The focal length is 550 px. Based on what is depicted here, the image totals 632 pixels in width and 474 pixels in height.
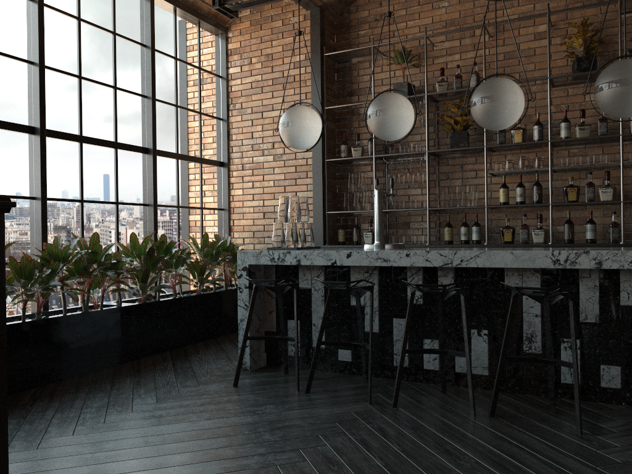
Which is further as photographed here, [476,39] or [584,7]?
[476,39]

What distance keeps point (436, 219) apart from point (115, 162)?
3.20m

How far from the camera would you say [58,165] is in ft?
14.9

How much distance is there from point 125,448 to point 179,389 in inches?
39.3

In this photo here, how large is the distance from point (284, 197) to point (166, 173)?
6.38 feet

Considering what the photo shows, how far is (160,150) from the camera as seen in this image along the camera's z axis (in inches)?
220

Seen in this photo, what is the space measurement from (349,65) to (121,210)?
3.00 m

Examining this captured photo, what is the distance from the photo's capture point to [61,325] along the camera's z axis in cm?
389

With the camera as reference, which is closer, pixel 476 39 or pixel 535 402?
pixel 535 402

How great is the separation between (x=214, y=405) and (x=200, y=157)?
3543mm

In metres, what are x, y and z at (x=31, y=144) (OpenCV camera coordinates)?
(-2.26, -0.73, 4.33)

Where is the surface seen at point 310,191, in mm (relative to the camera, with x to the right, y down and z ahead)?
(-65, -507, 6040)

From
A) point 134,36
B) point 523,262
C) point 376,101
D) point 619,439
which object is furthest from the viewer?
point 134,36

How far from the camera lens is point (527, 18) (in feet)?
16.4

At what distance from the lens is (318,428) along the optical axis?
2.85 m

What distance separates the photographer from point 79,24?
186 inches

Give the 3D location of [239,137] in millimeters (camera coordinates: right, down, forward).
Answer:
(-897, -1172, 6438)

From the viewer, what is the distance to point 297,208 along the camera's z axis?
14.0 feet

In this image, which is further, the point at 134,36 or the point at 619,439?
the point at 134,36

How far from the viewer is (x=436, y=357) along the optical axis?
3.63 m

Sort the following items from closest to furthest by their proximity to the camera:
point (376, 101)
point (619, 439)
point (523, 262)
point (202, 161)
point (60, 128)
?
point (619, 439) < point (523, 262) < point (376, 101) < point (60, 128) < point (202, 161)

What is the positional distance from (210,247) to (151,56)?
1.98 metres

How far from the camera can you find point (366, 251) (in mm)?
3629
